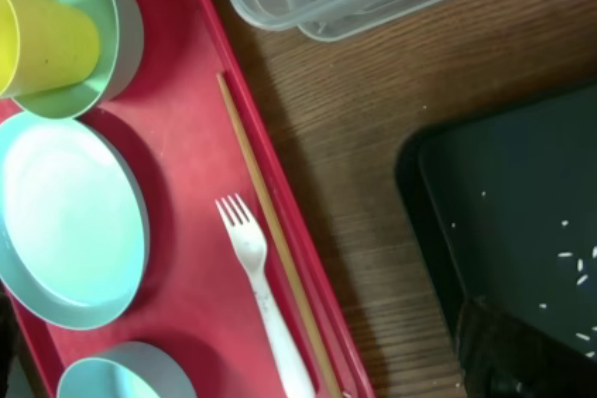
Q: To grab the yellow cup, should the gripper head left or right in the camera's view?
A: Left.
Q: To slide the yellow cup away from the centre of the photo, which side of it should I push, left or right?
A: Right.
Q: Measuring x from the photo's centre, increasing to the right, is the light blue bowl at x=106, y=378's horizontal error positive or negative?
A: Negative.
